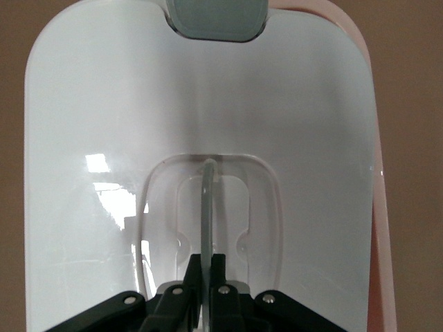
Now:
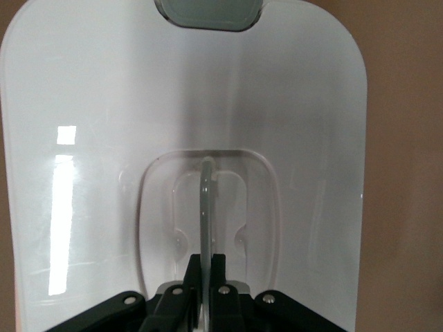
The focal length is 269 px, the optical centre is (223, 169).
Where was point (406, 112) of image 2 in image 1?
[418, 71]
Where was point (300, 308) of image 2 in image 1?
on the gripper
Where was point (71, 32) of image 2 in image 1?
[87, 53]
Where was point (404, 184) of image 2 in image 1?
[433, 143]
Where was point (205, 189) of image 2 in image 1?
moved
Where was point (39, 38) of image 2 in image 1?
[61, 65]
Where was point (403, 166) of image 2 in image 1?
[428, 125]
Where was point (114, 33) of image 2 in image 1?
[125, 47]
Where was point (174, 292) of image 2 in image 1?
on the gripper
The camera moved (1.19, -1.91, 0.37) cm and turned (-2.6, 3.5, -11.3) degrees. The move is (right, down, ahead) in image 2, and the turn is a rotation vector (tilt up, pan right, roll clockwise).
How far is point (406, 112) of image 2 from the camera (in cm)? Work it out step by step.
Same point in image 1: (418, 71)
Lens distortion: small
Corrected for the turn = (418, 71) rotated by (2.6, -3.5, 11.3) degrees = (412, 99)
Shift in y = 99 − 112 = -13 px
Pixels from centre = 99 − 169 = -70 px
Depth = (focal length × move down − pixels from centre × move ahead) ÷ shift = (269 × (-1.91) − (-70) × 0.37) ÷ (-13) = (-513.79 − (-25.9)) ÷ (-13) = -487.89 ÷ (-13) = 37.5 cm
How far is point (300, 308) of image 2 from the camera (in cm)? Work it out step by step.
Same point in image 1: it moves with the camera, so can't triangulate
Depth by eye ≈ 10.4 cm
